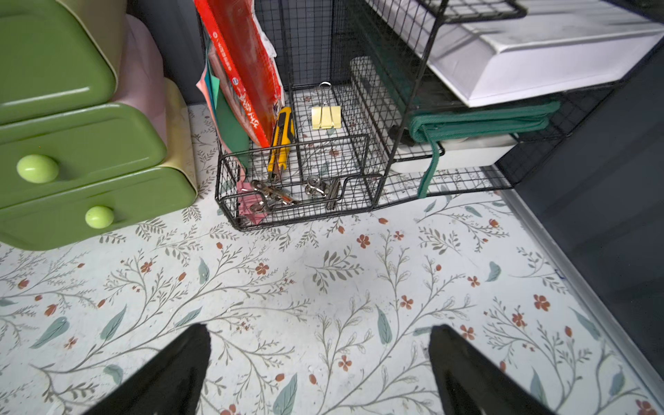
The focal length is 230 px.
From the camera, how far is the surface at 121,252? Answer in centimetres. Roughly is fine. 29 centimetres.
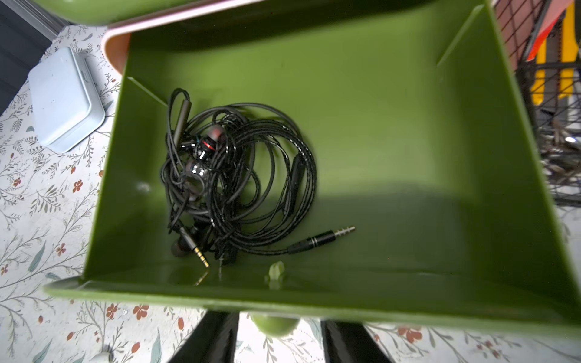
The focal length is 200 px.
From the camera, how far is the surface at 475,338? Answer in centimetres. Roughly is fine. 15 centimetres.
